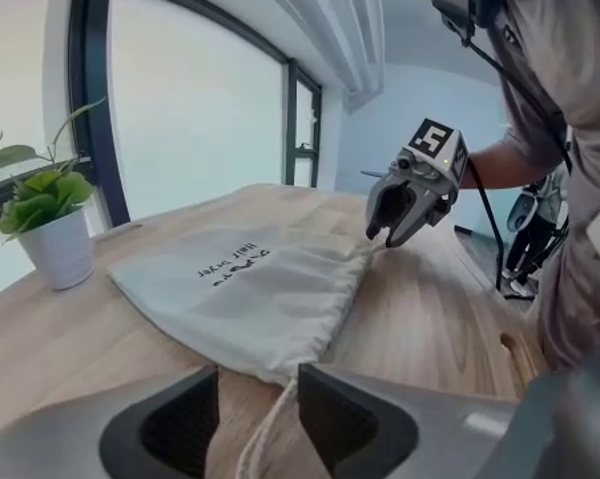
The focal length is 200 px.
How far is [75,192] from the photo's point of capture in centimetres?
15.3

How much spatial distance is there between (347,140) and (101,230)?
3472 millimetres

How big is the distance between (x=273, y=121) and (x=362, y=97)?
2172 mm

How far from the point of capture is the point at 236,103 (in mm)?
1166

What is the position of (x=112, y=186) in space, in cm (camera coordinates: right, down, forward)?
(-62.7, -20.9, 50.7)

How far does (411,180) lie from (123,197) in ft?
2.727

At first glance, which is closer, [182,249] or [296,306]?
[296,306]

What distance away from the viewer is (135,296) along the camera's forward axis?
16.4 centimetres

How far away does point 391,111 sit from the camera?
9.484 feet

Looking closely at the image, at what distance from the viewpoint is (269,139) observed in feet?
5.427

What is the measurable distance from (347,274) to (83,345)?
0.286 meters

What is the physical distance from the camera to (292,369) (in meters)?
0.119

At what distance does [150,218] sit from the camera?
1.378 ft

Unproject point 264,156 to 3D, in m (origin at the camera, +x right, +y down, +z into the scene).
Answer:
(-0.279, -0.702, 1.635)

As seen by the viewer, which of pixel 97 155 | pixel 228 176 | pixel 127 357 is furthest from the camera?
pixel 228 176

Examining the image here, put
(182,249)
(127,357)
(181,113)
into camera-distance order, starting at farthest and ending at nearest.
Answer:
1. (181,113)
2. (182,249)
3. (127,357)

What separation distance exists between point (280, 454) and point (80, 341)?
0.653 ft

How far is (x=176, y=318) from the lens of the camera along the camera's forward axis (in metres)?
0.144

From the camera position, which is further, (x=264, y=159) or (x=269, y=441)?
(x=264, y=159)

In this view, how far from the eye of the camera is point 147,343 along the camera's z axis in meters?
0.124

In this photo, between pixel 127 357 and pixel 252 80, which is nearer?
pixel 127 357

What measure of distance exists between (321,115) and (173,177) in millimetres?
2408

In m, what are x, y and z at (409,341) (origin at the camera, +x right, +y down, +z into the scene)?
(0.105, 0.090, 0.168)
